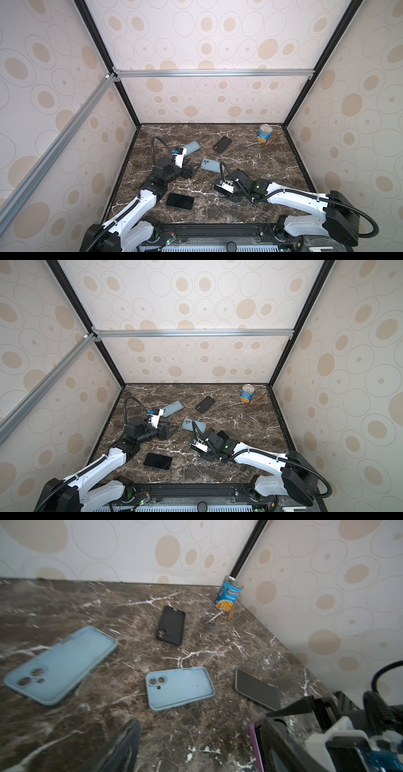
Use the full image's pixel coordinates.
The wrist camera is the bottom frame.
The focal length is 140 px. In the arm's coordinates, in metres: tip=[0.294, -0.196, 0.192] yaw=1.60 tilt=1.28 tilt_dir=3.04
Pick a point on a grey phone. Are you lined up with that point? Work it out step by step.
Grey phone: pixel (257, 689)
Going straight down, the gripper lands at: (150, 767)
Gap right in the picture: about 0.253 m
Gap up in the picture: about 0.166 m
Picture right, in the arm's axes = (cos(yaw), sin(yaw)) = (cos(1.60), sin(1.60)) = (-0.029, 1.000)
Picture up, in the arm's axes = (-sin(yaw), cos(yaw)) = (-1.000, -0.029)
Move = gap right * picture right + gap up * picture up = 0.253 * (-0.029, 1.000) + 0.166 * (-1.000, -0.029) = (-0.173, 0.248) m
New position = tip + move = (0.294, -0.196) + (-0.173, 0.248) = (0.121, 0.052) m
Distance to move = sqrt((-0.173)^2 + 0.248^2) = 0.302 m
Lined up (within 0.02 m)? 0.302 >= 0.02, so no
